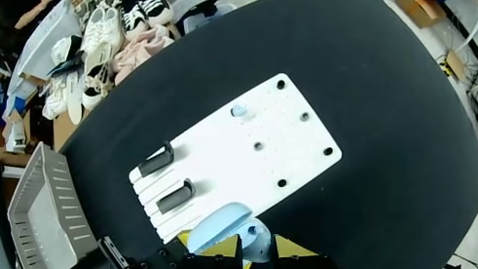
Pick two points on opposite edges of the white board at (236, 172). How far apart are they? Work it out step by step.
Physical span ~ 15.8 cm
Opposite edges: (203, 120), (262, 212)
Span in the image = sqrt((262 - 203)**2 + (212 - 120)**2) = 109 px
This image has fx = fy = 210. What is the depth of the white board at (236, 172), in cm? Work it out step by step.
Depth = focal length * physical span / span in the image = 210 * 15.8 / 109 = 30.4 cm
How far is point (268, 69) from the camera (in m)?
0.310
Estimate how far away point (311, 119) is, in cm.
29.2
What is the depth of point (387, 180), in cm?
28.8
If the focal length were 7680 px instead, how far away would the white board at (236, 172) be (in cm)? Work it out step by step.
Depth = focal length * physical span / span in the image = 7680 * 15.8 / 109 = 1113.2 cm
